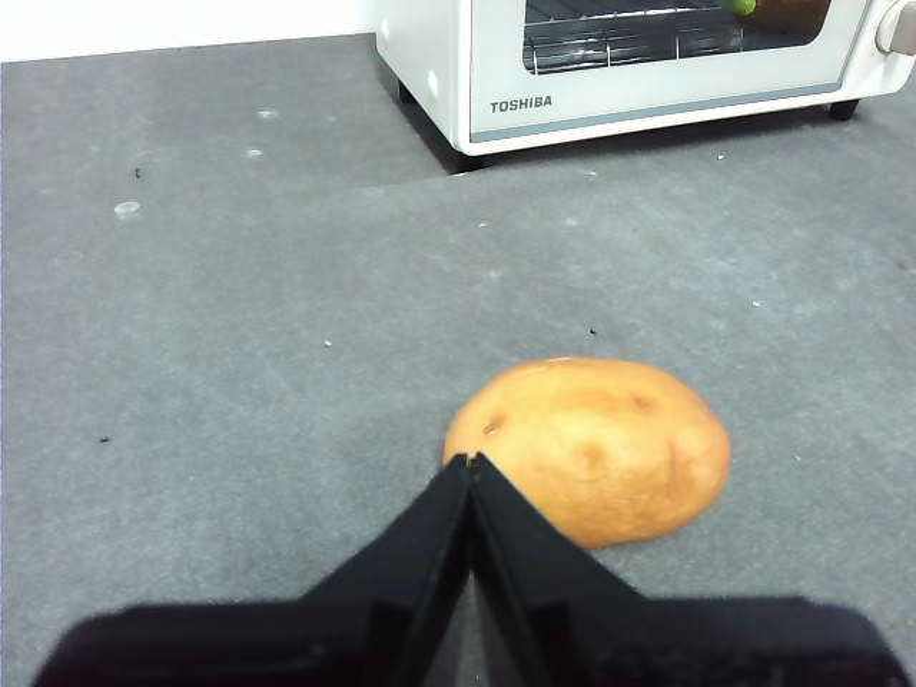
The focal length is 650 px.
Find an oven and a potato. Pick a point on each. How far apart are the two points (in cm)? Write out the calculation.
Oven: pixel (630, 59), depth: about 41.7 cm
Potato: pixel (590, 448), depth: about 19.2 cm
Gap in the image plane: about 22.3 cm
Depth gap = 41.7 - 19.2 = 22.5 cm
Distance = sqrt(gap in the image plane^2 + depth gap^2) = sqrt(22.3^2 + 22.5^2) = 31.7 cm
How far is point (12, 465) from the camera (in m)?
0.254
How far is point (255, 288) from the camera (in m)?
0.342
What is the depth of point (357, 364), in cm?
29.9
